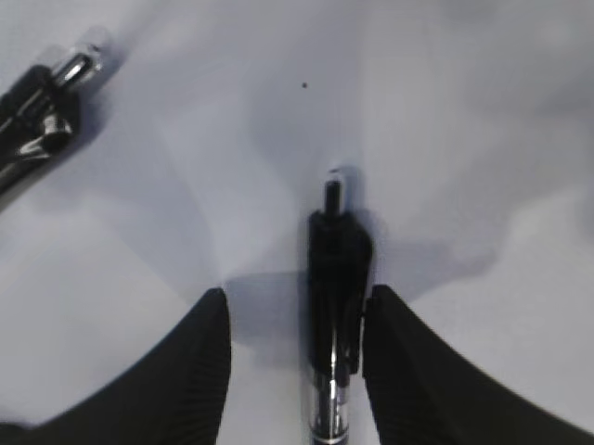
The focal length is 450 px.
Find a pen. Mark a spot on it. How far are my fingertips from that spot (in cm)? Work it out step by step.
Where the fingertips would meet: pixel (294, 300), depth ≈ 12.1 cm
Pen: pixel (339, 249), depth ≈ 10.9 cm
Ahead = object depth − fingertip depth = 10.9 − 12.1 = -1.2 cm
Right of the fingertips ≈ 1.1 cm
Down from the fingertips ≈ -1.5 cm
Total distance = √(ahead² + right² + down²) = √((-1.2)² + 1.1² + (-1.5)²) = 2.2 cm
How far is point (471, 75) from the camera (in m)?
0.10
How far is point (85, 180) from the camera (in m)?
0.11
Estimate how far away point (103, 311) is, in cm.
12.4
